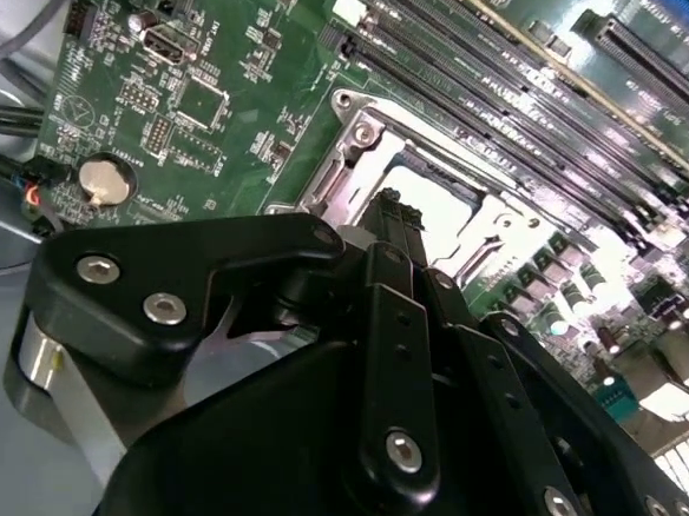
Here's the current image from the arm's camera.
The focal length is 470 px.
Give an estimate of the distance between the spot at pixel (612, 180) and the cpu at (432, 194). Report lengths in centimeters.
7.1 centimeters
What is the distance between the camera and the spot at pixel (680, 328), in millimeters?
219 millimeters
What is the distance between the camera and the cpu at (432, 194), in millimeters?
183 millimeters
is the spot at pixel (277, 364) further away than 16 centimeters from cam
No
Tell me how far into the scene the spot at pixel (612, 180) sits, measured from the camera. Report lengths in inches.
7.1 inches
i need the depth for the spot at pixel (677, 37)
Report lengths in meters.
0.155 meters
